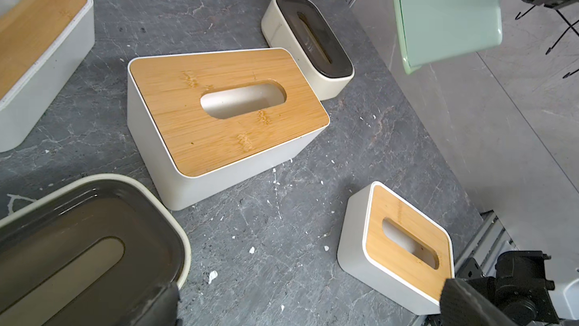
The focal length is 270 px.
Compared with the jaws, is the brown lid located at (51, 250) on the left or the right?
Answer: Hmm, left.
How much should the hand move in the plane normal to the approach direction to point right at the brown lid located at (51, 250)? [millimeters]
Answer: It's 186 mm to the left and 61 mm down.
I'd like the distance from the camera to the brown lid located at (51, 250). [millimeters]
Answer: Somewhere near 193 mm.
